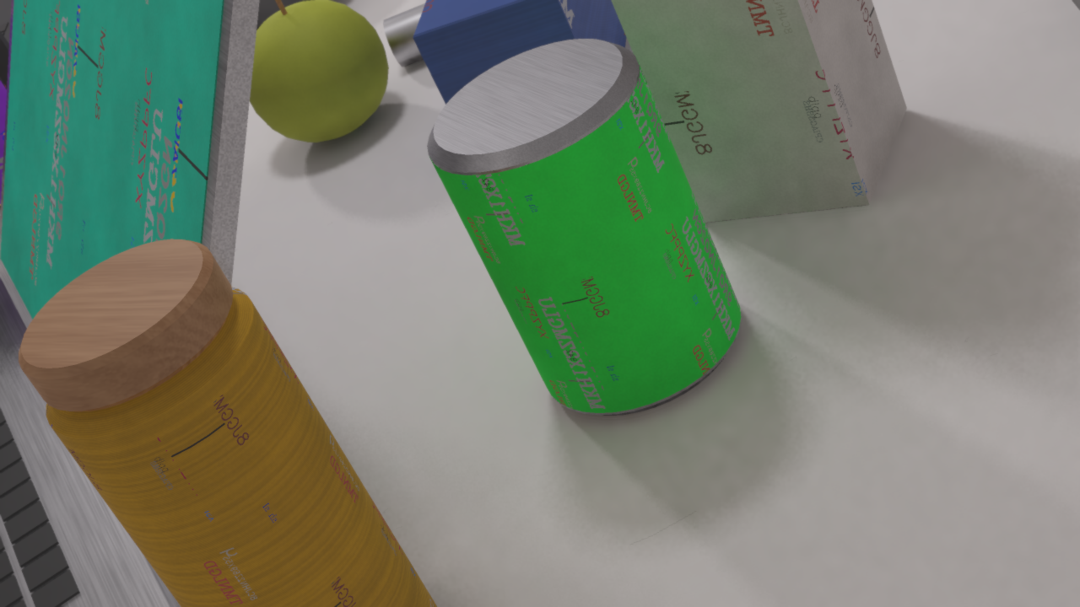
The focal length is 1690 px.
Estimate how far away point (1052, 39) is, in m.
0.660
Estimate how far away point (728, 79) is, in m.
0.604
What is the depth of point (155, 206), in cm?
57.9
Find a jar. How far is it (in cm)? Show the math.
Position in the image: (208, 439)
Endpoints: (121, 523), (314, 406)
Apparent size = √((314 - 121)² + (523 - 406)²) = 226 px
True size ≈ 6.1 cm
Depth = focal length × true size / apparent size = 1690 × 6.1 / 226 = 45.6 cm
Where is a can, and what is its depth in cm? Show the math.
Position in the image: (587, 226)
Endpoints: (508, 59), (677, 396)
Apparent size = √((677 - 508)² + (396 - 59)²) = 377 px
True size ≈ 12.6 cm
Depth = focal length × true size / apparent size = 1690 × 12.6 / 377 = 56.5 cm
